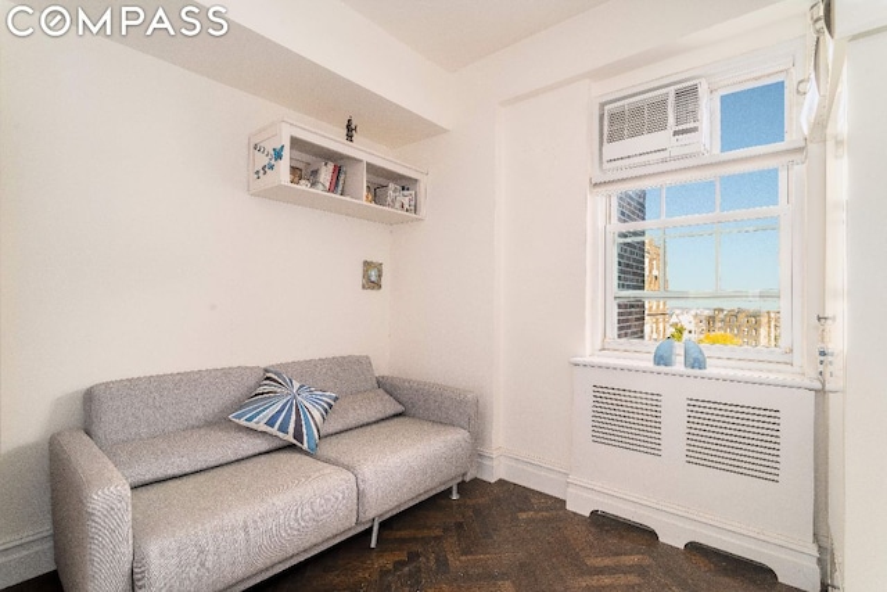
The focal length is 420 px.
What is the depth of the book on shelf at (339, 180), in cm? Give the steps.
Edge pixels: (342, 166), (337, 194)
Physical size ≈ 19.7 cm
Apparent size = √((342 - 337)² + (194 - 166)²) = 28 px
Distance from the camera = focal length · physical size / apparent size = 420 · 19.7 / 28 = 295.5 cm
